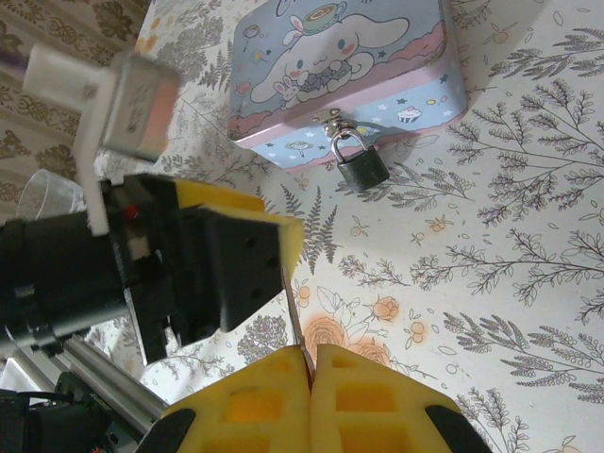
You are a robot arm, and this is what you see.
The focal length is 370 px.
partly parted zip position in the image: no partly parted zip in view
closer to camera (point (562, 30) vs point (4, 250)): point (4, 250)
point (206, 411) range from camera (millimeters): 63
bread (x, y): bread not found
